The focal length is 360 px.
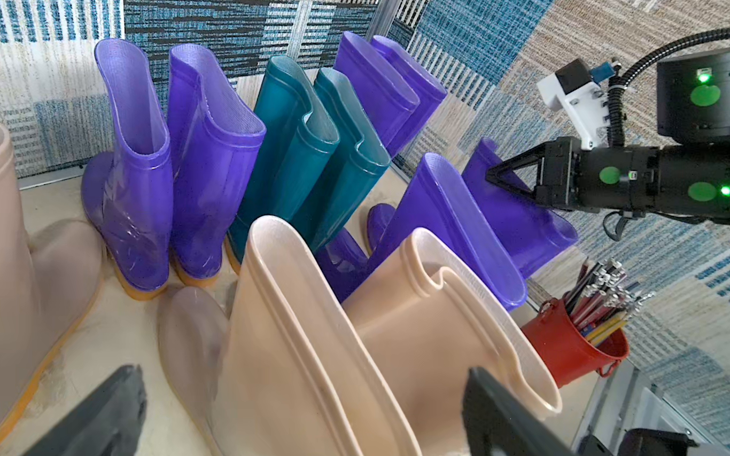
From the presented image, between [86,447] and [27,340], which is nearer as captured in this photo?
[86,447]

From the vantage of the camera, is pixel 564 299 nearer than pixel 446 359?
No

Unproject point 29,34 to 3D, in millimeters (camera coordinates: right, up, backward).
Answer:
(-417, 224, -361)

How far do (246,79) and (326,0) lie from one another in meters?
0.221

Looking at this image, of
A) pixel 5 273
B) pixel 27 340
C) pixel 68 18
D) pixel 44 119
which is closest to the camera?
pixel 5 273

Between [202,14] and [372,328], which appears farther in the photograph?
[202,14]

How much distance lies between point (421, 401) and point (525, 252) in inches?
9.60

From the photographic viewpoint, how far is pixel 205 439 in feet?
1.290

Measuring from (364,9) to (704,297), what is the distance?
30.18 inches

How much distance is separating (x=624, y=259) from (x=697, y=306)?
0.103 metres

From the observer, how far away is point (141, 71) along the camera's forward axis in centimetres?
29.4

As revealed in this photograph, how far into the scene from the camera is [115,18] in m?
0.420

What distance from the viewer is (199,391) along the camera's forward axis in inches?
15.33

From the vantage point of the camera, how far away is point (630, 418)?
68.3 centimetres

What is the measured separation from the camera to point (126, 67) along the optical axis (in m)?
0.289

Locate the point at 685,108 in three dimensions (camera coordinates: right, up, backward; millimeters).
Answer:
(250, 93, -323)

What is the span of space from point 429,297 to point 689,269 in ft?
1.863

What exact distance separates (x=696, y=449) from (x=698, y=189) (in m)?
0.263

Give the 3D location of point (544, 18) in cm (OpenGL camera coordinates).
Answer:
(30.7, 34.5, -64.6)

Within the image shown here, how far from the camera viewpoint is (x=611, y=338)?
606 millimetres

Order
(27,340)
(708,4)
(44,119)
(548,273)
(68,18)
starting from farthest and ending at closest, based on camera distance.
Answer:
(548,273) > (708,4) > (44,119) > (68,18) > (27,340)

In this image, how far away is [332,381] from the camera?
0.226 meters

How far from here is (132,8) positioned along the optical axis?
42.7cm
